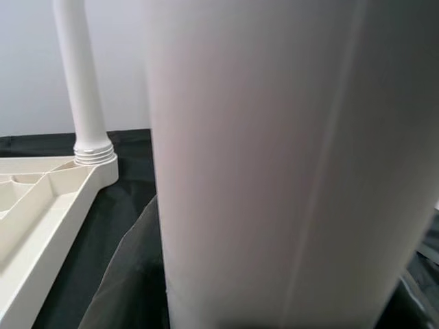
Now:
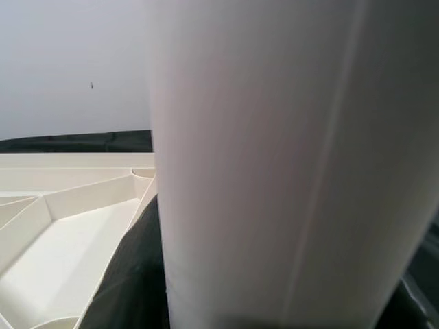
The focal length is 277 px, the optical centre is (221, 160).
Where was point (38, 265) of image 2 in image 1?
out of view
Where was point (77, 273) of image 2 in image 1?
out of view
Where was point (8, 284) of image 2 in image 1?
out of view
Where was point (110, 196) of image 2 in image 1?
out of view
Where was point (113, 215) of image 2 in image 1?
out of view
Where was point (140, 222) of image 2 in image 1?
on the gripper
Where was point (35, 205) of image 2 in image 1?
out of view
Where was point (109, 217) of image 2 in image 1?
out of view
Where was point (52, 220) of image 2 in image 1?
out of view
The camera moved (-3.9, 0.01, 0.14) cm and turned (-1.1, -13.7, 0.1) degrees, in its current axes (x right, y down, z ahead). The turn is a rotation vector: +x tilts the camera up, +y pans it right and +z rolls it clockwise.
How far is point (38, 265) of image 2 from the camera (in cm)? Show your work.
In image 1: out of view, so can't triangulate
Depth ≈ 25.3 cm
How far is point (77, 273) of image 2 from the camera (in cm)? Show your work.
In image 1: out of view, so can't triangulate
Depth ≈ 23.4 cm
